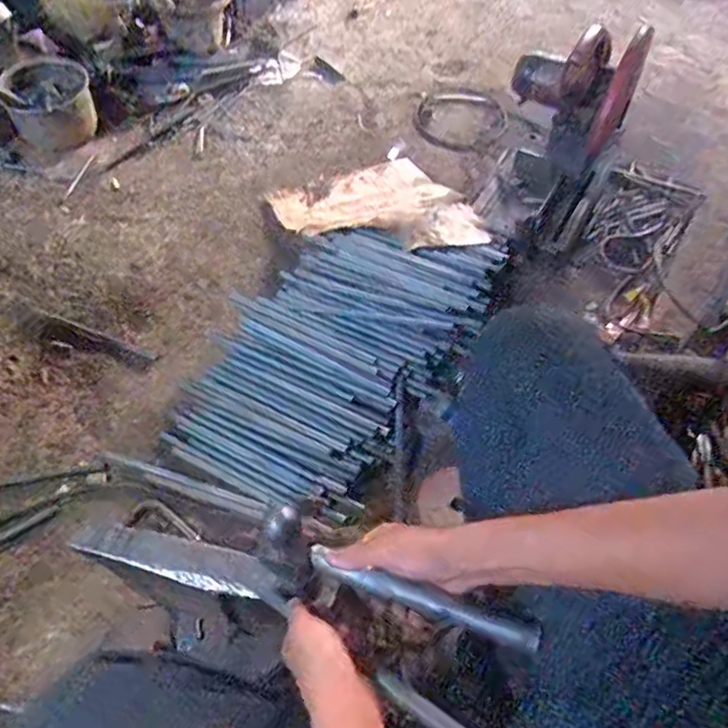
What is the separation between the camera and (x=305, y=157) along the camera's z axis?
5.231ft

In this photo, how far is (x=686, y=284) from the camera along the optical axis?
49.30 inches

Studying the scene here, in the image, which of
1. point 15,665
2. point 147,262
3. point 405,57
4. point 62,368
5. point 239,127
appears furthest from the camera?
point 405,57

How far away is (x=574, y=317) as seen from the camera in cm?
121.2

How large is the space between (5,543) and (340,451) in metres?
0.596

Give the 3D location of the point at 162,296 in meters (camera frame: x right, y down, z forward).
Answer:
(-0.465, -0.156, 1.292)

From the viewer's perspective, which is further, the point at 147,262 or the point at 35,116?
the point at 35,116

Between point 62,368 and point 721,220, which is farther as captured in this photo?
point 721,220

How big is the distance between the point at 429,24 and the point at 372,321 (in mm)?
1561

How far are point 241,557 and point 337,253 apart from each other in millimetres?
760

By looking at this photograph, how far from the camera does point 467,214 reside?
133.5 cm

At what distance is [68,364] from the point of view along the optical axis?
3.816 feet

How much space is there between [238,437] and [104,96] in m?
1.230

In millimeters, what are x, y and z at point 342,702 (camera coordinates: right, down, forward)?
(-16, 255, 427)

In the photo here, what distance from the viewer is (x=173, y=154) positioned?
157.2cm

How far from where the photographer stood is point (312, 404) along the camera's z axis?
1060 mm

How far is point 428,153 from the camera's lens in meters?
1.618

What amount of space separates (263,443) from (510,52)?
1.787 meters

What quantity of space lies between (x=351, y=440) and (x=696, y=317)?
78.5 cm

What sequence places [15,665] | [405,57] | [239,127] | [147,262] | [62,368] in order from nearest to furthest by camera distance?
[15,665]
[62,368]
[147,262]
[239,127]
[405,57]

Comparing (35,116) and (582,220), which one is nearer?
(582,220)

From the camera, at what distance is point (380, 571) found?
500mm

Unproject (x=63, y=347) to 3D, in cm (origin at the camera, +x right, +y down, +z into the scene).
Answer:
(-63.6, -3.5, 118.5)
